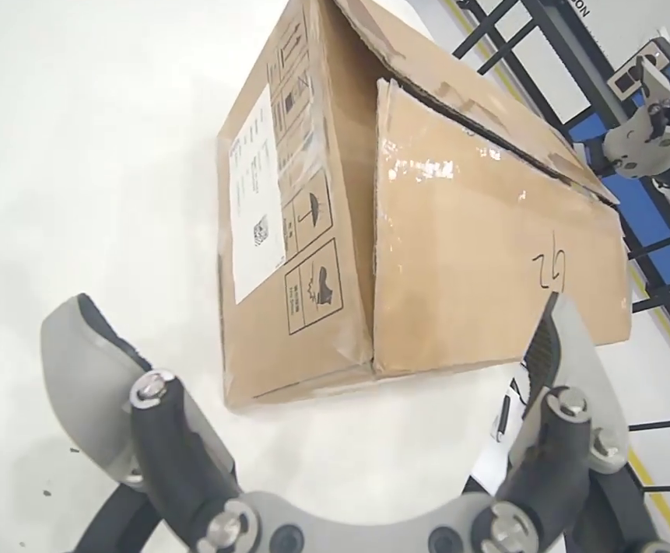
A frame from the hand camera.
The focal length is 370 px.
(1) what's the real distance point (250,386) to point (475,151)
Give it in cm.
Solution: approx 17.6 cm
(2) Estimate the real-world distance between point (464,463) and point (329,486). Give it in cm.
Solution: My estimate is 15.4 cm.
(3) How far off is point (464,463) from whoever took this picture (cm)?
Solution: 35.0 cm.
